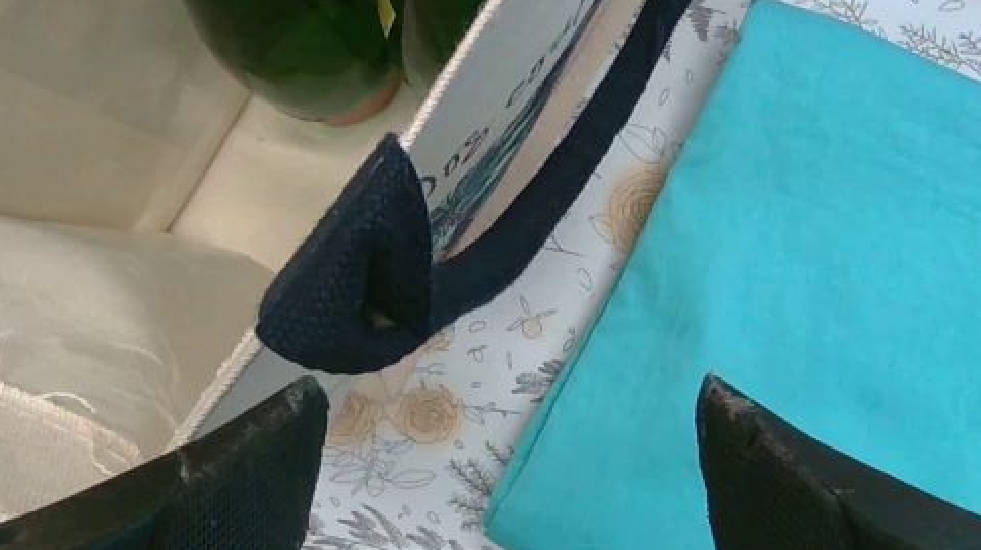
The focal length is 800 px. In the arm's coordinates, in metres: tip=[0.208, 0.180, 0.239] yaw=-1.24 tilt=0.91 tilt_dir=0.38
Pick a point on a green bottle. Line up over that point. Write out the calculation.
Green bottle: pixel (281, 1)
Where the gripper would land: (547, 351)
Offset right in the image ~ -0.083 m
Offset up in the image ~ 0.118 m
Image right, in the arm's axes = (cos(yaw), sin(yaw)) = (cos(-1.24), sin(-1.24)) = (0.325, -0.946)
Image up, in the arm's axes = (-sin(yaw), cos(yaw)) = (0.946, 0.325)
Move = offset right * image right + offset up * image up = -0.083 * (0.325, -0.946) + 0.118 * (0.946, 0.325) = (0.085, 0.117) m
Goal = tip + move = (0.208, 0.180) + (0.085, 0.117) = (0.293, 0.297) m
Length of the move = sqrt(0.085**2 + 0.117**2) = 0.145 m
Lined up already (within 0.02 m)? 0.145 >= 0.02, so no
